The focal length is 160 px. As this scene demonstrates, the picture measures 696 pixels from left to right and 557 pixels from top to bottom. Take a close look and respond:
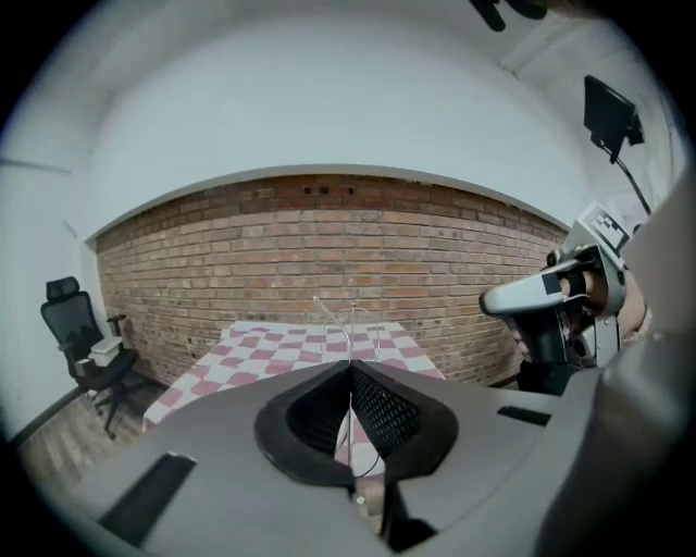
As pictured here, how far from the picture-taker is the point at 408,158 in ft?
1.776

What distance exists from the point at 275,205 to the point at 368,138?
1.570ft

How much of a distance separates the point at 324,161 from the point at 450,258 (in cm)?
73.6

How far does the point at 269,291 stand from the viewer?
73.4 centimetres

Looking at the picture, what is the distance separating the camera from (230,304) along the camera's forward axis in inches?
28.78

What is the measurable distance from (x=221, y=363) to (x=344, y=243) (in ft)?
2.196

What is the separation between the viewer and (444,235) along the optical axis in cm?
74.5

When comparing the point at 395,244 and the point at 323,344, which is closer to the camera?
the point at 323,344

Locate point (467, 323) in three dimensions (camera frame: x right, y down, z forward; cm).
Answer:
(70.0, 26.2, 84.1)

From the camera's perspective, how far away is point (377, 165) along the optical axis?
21.53 inches

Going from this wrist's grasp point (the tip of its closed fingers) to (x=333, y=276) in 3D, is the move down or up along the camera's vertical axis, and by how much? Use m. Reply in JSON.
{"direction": "up", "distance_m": 0.066}

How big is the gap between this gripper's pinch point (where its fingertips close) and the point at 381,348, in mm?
516

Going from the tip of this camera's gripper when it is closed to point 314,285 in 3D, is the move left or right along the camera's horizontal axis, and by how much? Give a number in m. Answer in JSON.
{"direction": "left", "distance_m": 0.168}

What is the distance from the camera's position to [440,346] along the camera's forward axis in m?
0.853

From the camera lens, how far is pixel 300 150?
510 millimetres

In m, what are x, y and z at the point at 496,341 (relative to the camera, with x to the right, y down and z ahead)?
(1.036, 0.434, 0.891)

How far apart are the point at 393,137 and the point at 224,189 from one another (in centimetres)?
79.7

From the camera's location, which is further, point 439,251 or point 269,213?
point 439,251

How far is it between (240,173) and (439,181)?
84.0 cm

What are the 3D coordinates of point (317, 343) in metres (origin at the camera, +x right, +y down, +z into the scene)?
(-0.128, 0.250, 0.615)

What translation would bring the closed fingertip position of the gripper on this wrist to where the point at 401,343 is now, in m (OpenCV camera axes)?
(0.197, 0.197, 0.496)

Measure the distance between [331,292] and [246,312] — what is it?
0.450 meters

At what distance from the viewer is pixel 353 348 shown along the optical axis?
578 mm

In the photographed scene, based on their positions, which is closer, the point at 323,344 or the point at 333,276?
the point at 323,344

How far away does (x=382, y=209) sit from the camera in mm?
707
